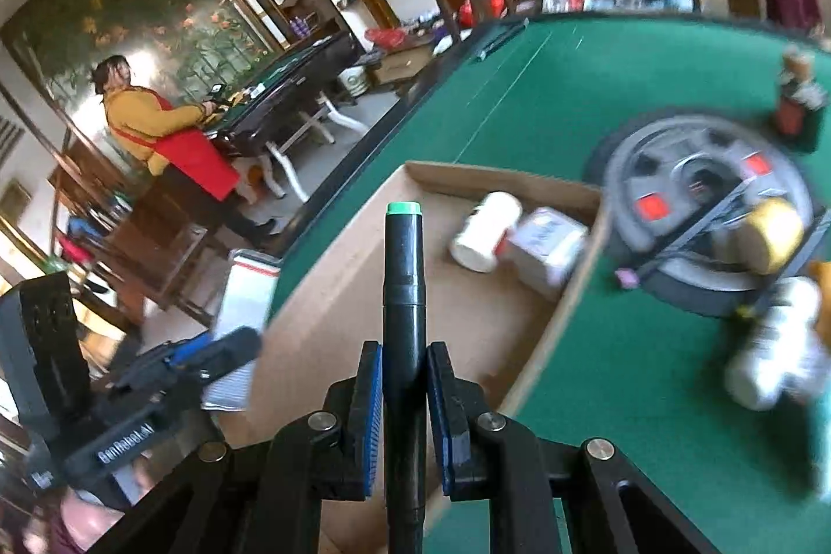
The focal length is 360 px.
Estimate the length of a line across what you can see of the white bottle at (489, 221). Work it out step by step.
Actual span ≈ 6.8 cm
Opposite edges: (466, 268), (504, 191)
Apparent span = √((504 − 466)² + (268 − 191)²) = 86 px
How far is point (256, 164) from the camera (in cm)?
243.5
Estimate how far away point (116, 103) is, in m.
1.26
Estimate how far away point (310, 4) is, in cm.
268.8
